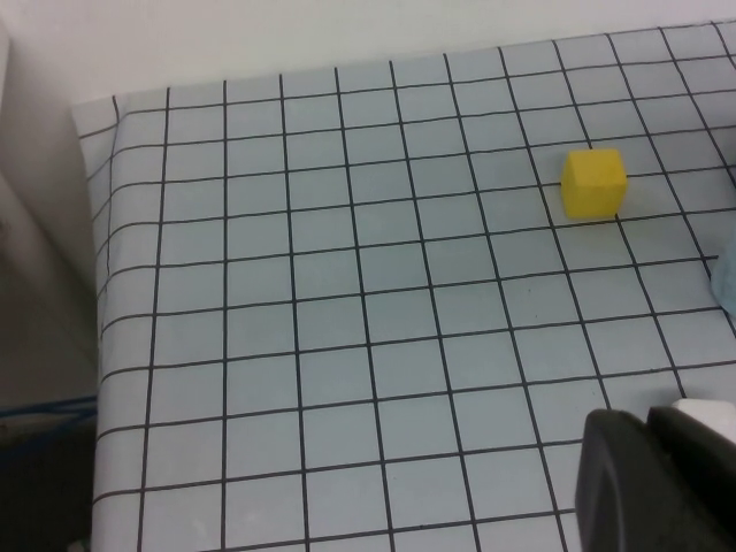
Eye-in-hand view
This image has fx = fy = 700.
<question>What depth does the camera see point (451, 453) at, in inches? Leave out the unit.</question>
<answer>18.1</answer>
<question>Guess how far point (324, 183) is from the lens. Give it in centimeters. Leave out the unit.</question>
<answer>60.1</answer>
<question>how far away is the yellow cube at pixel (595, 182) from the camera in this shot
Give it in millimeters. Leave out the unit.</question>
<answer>543</answer>
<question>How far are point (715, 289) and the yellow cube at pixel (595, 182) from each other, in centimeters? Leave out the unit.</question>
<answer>11.8</answer>
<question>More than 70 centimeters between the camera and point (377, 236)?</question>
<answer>No</answer>
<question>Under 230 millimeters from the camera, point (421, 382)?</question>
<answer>No</answer>
